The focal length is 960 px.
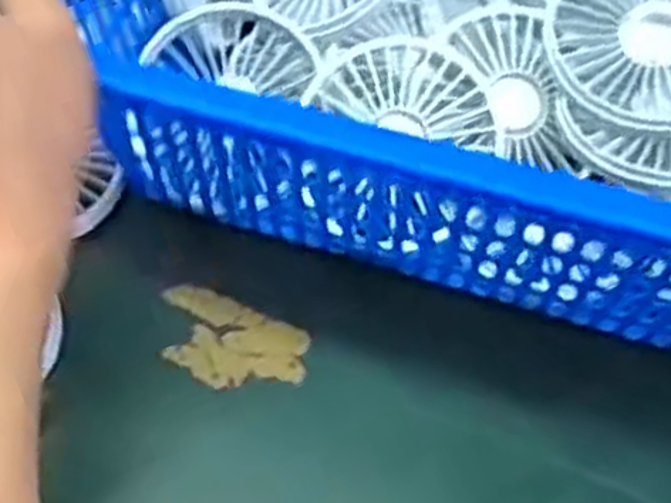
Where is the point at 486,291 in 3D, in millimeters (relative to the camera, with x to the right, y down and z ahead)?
(62, 19, 417)

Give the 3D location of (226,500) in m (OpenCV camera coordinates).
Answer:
(-0.043, 0.098, 0.365)

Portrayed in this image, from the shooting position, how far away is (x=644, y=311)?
38.8 cm

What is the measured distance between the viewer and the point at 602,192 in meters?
0.316

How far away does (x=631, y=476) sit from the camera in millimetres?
394

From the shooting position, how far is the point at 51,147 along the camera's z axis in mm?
312

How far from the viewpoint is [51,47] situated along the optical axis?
310mm

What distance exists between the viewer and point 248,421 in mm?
386

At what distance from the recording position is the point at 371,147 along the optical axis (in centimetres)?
33.1

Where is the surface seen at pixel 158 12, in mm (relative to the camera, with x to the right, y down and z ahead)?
(-81, -104, 443)

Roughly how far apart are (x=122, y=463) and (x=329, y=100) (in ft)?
0.577

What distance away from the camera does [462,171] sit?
0.323 meters

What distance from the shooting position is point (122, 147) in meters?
0.431
